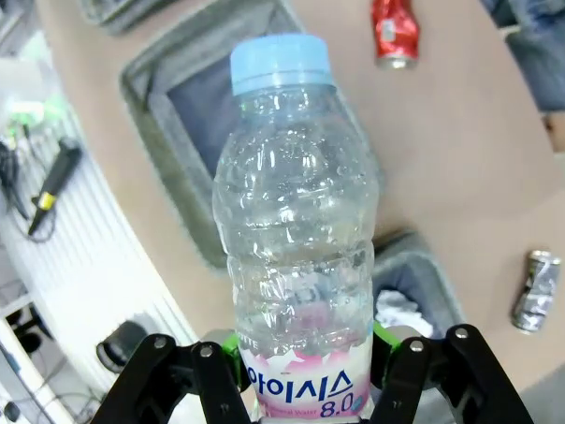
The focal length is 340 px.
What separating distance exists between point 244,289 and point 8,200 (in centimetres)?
77.9

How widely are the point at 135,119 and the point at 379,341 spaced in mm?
391

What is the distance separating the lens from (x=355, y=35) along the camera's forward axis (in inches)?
14.88

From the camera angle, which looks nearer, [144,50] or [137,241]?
[144,50]

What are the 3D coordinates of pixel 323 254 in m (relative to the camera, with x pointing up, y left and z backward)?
(-0.011, -0.011, -0.090)

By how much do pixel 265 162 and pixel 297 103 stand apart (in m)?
0.02

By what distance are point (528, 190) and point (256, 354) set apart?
46.1 cm

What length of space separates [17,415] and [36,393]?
0.09 m

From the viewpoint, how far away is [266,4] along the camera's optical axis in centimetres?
36.6

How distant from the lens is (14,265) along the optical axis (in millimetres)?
621

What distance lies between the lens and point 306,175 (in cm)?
8.6

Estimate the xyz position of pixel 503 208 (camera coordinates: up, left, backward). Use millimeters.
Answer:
(6, -299, -398)

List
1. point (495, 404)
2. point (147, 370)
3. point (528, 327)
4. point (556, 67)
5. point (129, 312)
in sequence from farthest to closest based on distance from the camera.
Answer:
point (129, 312)
point (528, 327)
point (556, 67)
point (147, 370)
point (495, 404)

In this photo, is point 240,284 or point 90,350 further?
point 90,350

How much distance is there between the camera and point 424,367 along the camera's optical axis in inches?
3.48

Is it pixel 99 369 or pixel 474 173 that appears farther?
pixel 99 369

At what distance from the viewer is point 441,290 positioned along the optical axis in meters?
0.41

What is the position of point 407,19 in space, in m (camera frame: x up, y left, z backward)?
(0.219, -0.142, -0.330)

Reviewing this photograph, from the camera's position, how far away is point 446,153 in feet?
1.29

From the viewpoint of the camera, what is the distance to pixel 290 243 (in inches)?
3.49

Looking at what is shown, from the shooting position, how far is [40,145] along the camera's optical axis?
569mm

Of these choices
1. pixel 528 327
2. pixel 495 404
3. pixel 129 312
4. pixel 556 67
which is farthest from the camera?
pixel 129 312

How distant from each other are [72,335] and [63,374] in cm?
13.8
